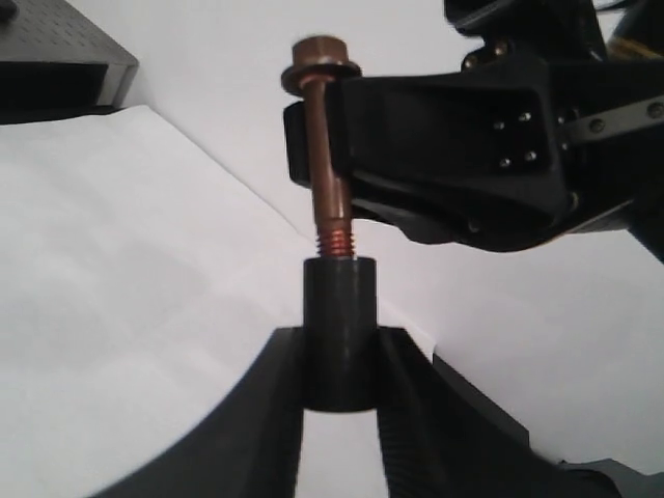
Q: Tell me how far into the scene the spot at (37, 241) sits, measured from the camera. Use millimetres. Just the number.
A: 477
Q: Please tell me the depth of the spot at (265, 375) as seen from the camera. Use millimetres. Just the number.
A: 92
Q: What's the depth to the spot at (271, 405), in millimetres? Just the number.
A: 82
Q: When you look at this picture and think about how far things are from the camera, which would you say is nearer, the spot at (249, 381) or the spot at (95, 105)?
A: spot at (249, 381)
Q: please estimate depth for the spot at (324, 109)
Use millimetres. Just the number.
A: 129
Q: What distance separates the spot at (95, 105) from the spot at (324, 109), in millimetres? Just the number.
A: 730
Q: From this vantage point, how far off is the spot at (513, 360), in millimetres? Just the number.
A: 705
